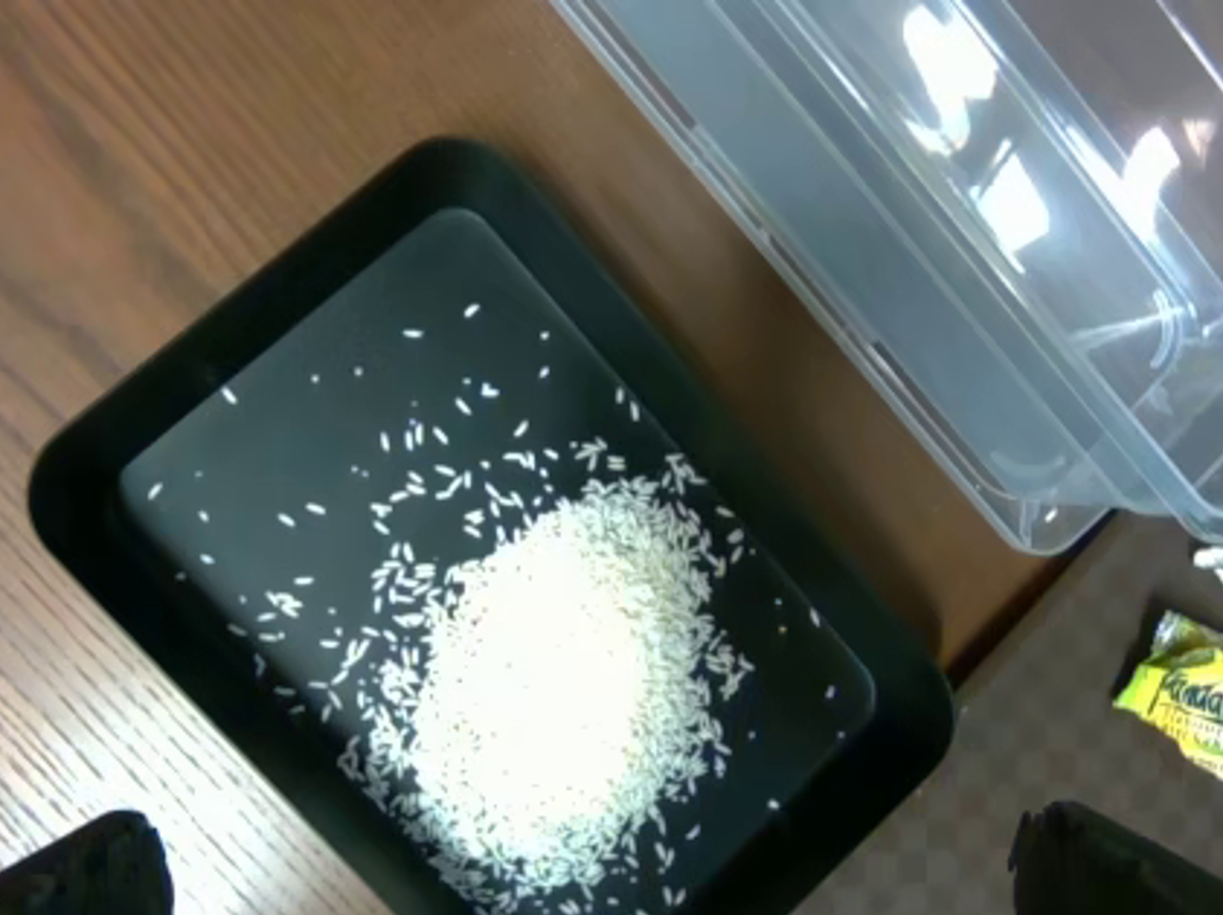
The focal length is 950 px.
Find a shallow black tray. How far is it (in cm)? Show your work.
Position in the image: (233, 440)
Edges: (227, 300), (797, 901)
Size in the image = √((797 - 227)² + (901 - 300)²) = 828 px
True size ≈ 28.8 cm
Distance = focal length × true size / size in the image = 950 × 28.8 / 828 = 33.0 cm
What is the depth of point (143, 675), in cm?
32.2
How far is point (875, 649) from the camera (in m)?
0.356
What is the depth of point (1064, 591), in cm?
37.2
